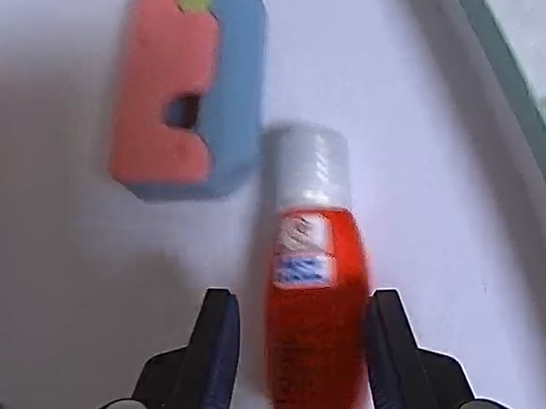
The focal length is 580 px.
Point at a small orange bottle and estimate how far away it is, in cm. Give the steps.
Location: (317, 319)
Opposite edges: (267, 274), (369, 277)
Apparent span = sqrt((369 - 267)^2 + (277 - 274)^2) = 102 px
Actual span ≈ 2.4 cm
Distance = focal length * actual span / apparent span = 580 * 2.4 / 102 = 13.6 cm
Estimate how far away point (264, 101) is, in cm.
17.1
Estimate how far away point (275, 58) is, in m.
0.18
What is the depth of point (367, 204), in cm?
15.6
